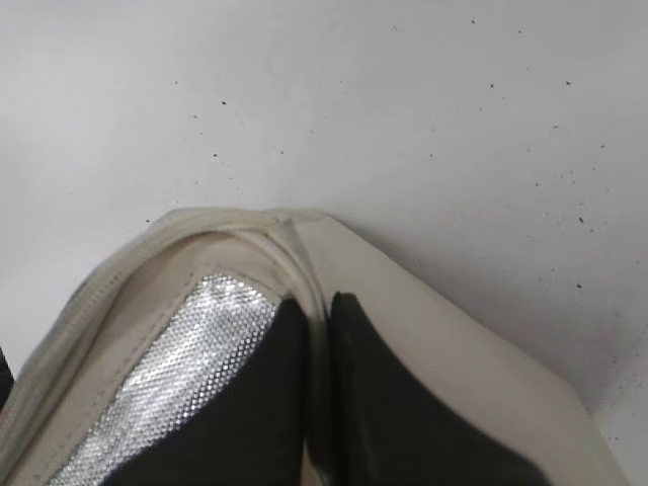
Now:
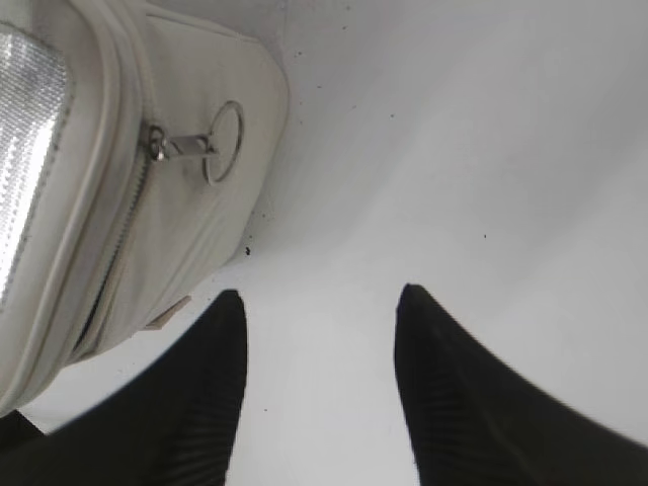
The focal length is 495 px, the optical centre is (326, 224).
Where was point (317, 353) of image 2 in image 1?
out of view
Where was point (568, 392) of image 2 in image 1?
out of view
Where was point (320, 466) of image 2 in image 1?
out of view
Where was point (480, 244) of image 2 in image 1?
out of view
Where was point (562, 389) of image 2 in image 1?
out of view
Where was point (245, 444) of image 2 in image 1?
out of view
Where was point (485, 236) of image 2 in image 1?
out of view
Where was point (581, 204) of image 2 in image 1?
out of view
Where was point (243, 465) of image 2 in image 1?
out of view
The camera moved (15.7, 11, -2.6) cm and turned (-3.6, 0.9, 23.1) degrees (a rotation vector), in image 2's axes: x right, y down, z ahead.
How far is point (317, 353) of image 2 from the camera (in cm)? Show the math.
In image 1: out of view, so can't triangulate
Depth ≈ 25.0 cm
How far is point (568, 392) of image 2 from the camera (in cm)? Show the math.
In image 1: out of view, so can't triangulate
Depth ≈ 22.1 cm
